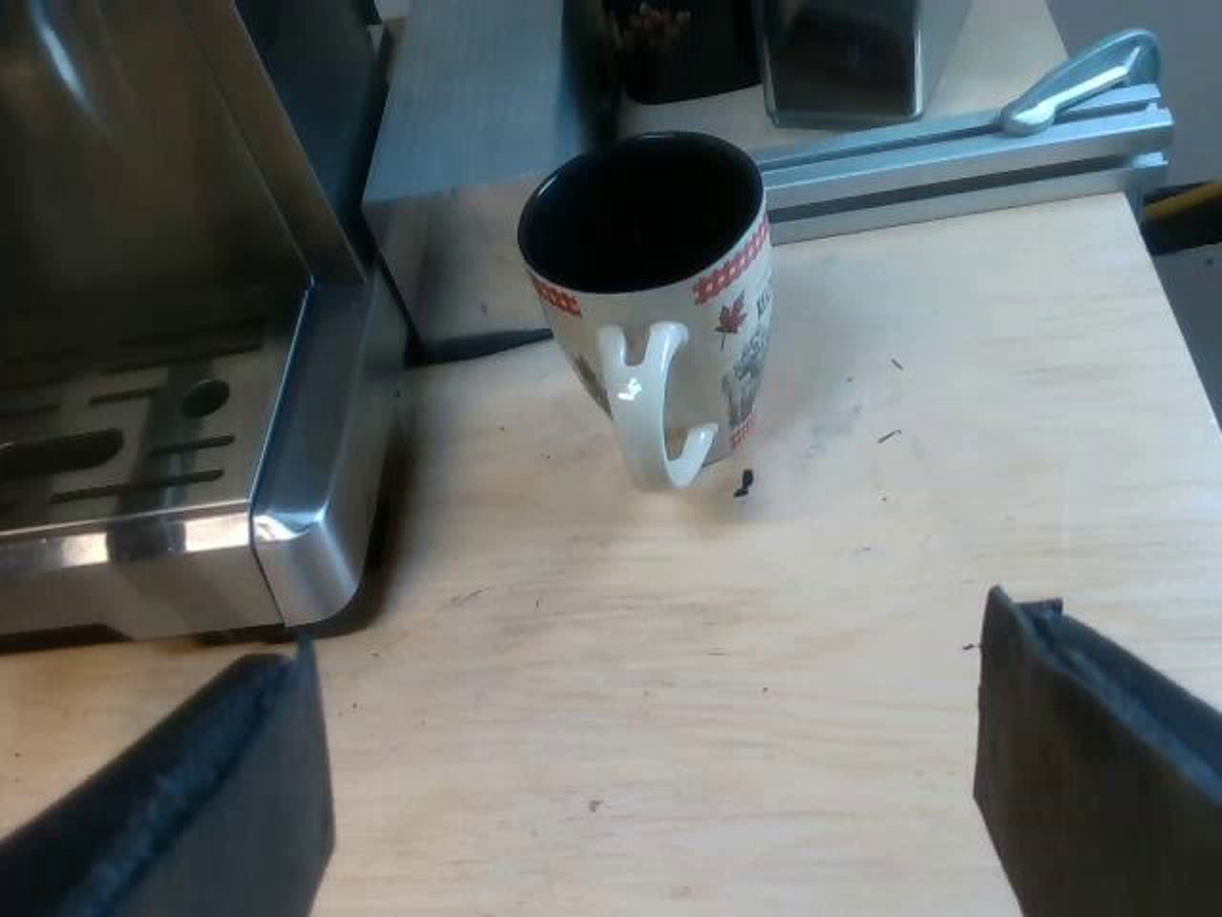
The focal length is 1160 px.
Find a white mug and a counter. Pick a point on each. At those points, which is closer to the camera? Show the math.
White mug: pixel (659, 287), depth ~ 36.1 cm
Counter: pixel (879, 574), depth ~ 40.2 cm
Compare the depths: 36.1 < 40.2
Closer: white mug
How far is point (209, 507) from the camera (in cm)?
39.6
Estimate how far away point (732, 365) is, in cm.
40.3
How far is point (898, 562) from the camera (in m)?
0.40
